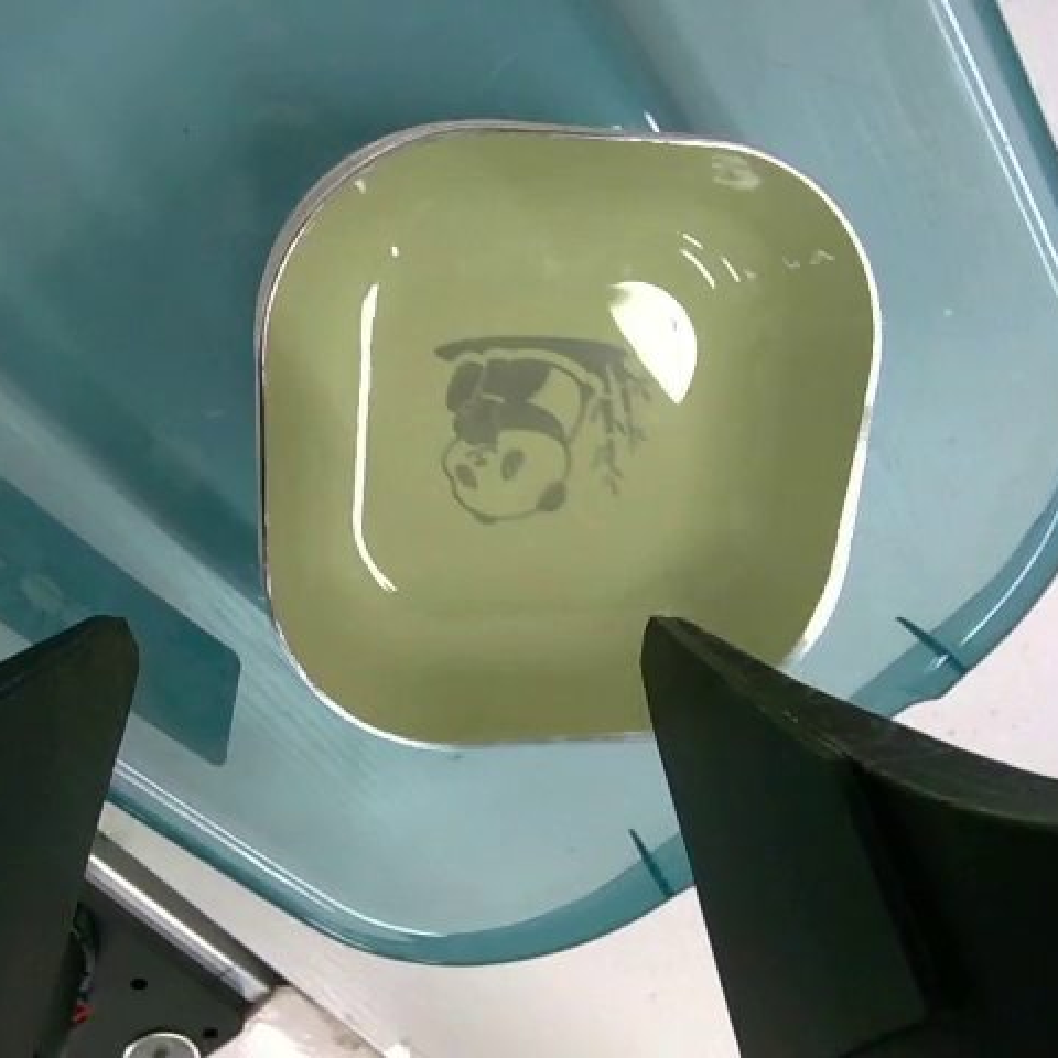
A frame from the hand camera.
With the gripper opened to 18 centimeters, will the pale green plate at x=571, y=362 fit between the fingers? Yes.
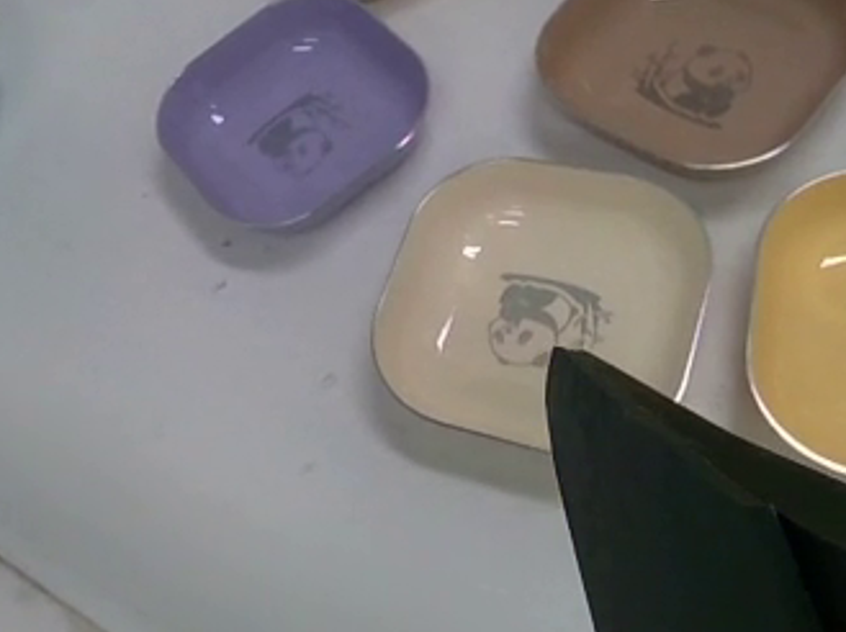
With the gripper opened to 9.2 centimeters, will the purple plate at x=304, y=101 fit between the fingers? No.
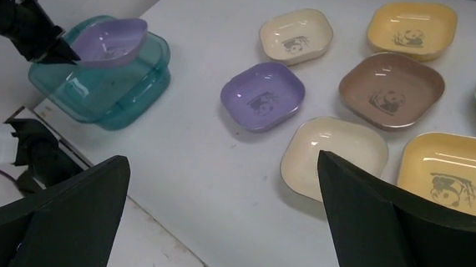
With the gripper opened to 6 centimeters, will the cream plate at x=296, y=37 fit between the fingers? No.
